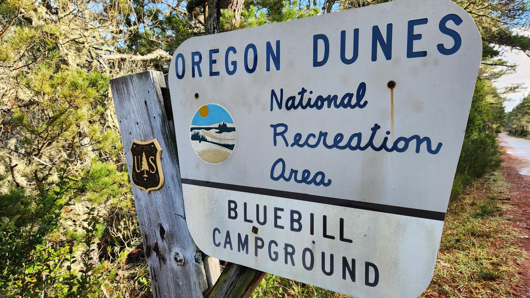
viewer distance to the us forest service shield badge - 105.5cm
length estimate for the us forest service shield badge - 17.5cm
